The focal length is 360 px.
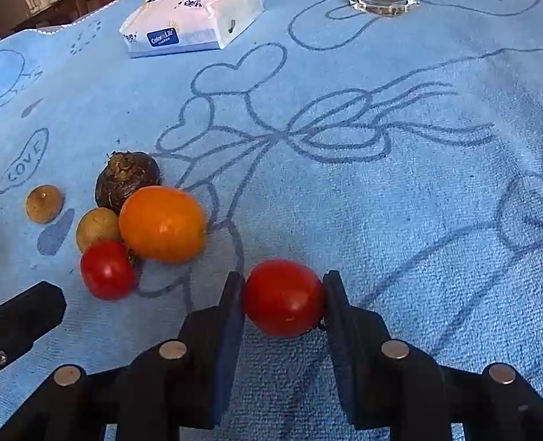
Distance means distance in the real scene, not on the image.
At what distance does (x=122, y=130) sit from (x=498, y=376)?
0.889ft

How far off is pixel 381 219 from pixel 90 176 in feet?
0.64

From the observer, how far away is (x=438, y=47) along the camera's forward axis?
0.694 ft

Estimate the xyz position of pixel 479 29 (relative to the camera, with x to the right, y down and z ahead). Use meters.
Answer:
(0.159, -0.144, 0.210)

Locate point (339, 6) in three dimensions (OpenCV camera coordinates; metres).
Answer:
(0.063, -0.197, 0.284)

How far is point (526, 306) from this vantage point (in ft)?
0.35

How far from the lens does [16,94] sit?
1.363 ft

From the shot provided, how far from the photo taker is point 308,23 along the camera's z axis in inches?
10.68

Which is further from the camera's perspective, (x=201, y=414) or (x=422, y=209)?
(x=422, y=209)

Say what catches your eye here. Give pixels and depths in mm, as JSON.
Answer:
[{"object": "red tomato", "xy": [283, 299], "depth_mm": 112}]

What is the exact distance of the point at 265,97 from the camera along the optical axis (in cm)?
22.4

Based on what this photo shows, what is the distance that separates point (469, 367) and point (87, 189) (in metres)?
0.24

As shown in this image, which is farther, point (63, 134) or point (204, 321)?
point (63, 134)

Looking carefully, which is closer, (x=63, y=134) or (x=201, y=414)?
(x=201, y=414)

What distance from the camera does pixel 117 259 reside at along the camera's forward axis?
0.15m

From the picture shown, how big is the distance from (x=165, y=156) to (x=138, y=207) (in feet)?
0.25

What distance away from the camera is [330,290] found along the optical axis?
0.11m

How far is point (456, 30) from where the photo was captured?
218 mm
